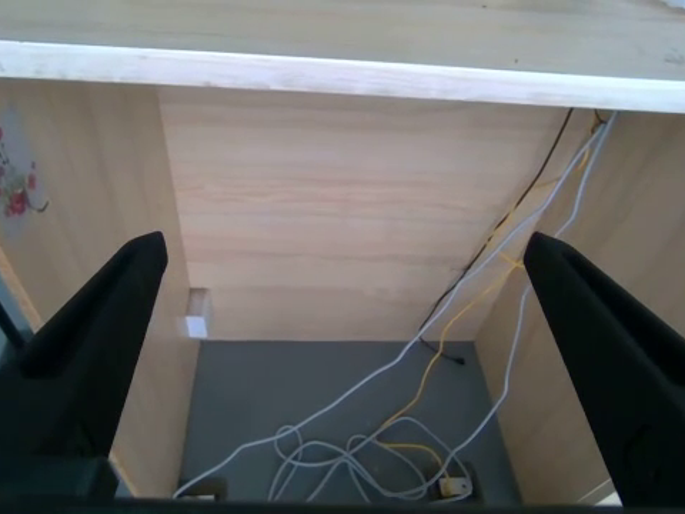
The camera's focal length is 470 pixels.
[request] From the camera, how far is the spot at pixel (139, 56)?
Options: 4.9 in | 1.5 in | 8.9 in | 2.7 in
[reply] 8.9 in
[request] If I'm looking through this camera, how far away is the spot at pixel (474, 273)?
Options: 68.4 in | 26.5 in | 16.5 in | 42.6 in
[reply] 42.6 in
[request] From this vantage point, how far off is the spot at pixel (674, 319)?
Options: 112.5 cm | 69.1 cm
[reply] 69.1 cm
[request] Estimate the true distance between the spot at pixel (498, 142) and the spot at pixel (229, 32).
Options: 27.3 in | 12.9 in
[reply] 27.3 in
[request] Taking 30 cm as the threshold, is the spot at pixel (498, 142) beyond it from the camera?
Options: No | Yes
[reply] Yes
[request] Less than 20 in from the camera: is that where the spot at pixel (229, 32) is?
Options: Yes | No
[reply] Yes
